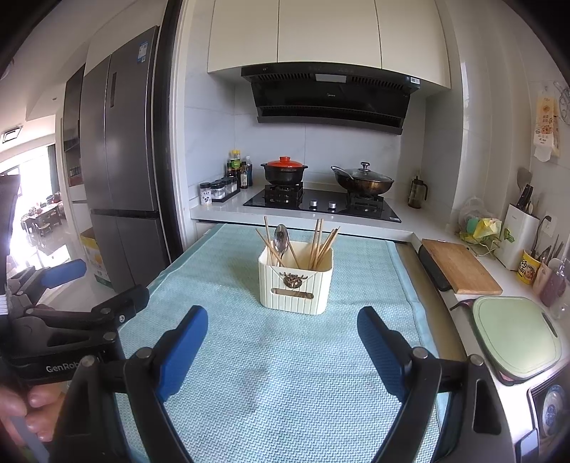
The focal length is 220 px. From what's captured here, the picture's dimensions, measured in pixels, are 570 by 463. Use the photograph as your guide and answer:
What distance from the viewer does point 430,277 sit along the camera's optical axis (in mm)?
609

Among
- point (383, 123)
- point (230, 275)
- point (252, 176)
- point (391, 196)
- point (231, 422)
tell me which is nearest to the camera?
point (231, 422)

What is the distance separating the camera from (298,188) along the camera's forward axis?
114.2cm

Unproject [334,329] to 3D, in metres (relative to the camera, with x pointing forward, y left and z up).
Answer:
(0.457, -0.118, -0.186)

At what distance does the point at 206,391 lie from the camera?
31.4 centimetres

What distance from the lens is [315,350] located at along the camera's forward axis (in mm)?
404

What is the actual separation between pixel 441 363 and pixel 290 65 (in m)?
1.159

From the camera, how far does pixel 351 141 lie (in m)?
1.215

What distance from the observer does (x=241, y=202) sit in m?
1.095

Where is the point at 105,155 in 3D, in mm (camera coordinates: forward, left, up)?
(919, 1067, 551)

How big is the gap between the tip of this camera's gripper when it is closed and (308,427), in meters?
0.286

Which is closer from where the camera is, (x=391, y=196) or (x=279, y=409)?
(x=279, y=409)

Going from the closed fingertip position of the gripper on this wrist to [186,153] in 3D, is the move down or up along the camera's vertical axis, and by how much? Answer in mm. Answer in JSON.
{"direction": "up", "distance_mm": 470}

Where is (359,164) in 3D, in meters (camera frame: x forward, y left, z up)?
(1.265, -0.498, 0.519)

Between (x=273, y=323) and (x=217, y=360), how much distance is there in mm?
151

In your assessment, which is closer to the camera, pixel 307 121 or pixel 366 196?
pixel 366 196

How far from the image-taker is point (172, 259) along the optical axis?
3.570 feet

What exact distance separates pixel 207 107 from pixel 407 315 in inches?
49.54

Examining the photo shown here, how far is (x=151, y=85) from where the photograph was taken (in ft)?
2.233

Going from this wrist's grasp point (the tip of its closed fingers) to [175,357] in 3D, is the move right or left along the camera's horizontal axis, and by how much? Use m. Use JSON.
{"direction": "left", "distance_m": 0.048}

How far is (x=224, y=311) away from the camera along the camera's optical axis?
0.504 metres

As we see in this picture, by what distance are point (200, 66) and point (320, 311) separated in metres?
1.205

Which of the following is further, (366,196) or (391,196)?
(391,196)

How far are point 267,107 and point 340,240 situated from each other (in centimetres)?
89.4

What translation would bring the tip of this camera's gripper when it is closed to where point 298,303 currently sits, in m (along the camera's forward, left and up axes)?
(0.364, -0.038, -0.094)

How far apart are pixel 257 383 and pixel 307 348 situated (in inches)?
5.01

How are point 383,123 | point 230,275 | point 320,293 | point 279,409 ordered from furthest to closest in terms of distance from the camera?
1. point 383,123
2. point 230,275
3. point 320,293
4. point 279,409
